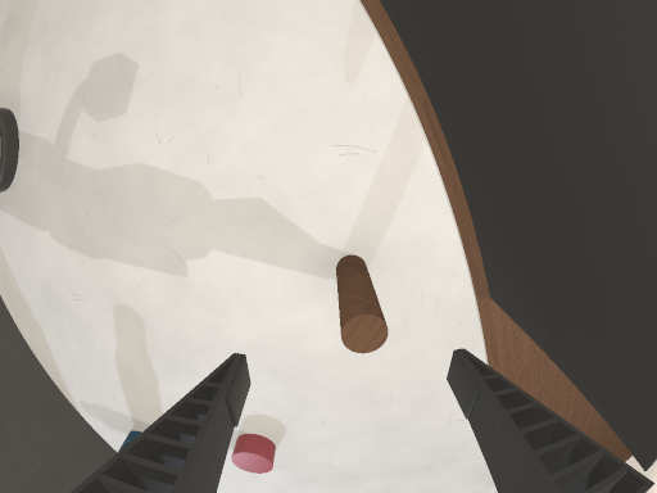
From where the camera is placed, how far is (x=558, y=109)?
292 millimetres

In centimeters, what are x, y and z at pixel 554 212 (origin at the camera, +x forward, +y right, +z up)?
(40.3, 38.6, 5.8)

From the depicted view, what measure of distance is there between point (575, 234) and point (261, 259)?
474mm

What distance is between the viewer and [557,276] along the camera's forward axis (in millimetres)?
454

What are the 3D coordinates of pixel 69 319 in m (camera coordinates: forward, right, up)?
(0.216, -0.264, -0.074)

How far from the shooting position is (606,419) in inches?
12.90

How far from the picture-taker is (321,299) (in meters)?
0.206

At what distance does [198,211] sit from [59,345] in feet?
0.862

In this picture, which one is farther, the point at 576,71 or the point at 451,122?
the point at 451,122

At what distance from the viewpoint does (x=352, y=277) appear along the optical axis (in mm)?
160

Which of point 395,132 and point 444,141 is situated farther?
point 444,141

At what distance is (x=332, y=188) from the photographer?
7.22 inches

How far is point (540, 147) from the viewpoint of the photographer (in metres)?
0.372

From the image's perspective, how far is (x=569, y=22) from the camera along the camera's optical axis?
188 millimetres

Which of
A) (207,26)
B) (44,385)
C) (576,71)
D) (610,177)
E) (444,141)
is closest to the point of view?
(207,26)

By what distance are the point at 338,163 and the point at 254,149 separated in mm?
53

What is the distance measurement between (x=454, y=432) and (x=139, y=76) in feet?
1.412
